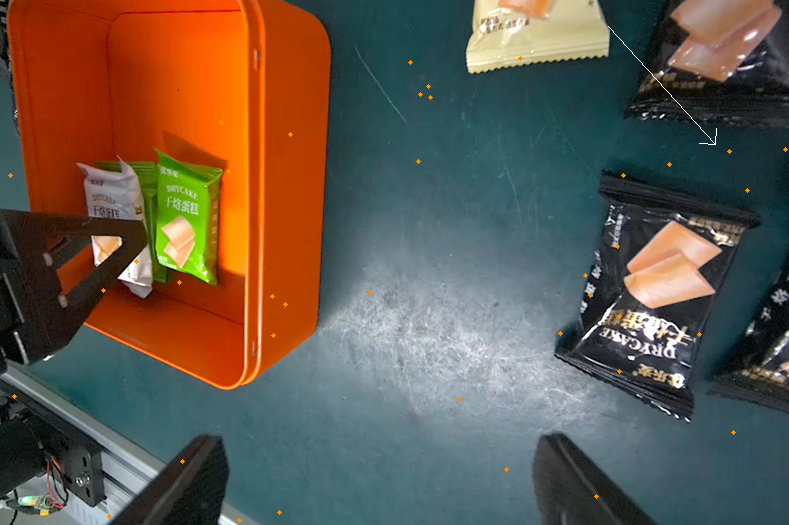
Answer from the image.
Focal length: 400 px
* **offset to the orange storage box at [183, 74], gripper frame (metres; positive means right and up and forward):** [-0.126, +0.062, +0.216]
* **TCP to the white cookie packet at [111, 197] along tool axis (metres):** 0.181
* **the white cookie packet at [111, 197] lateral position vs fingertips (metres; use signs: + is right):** -0.172
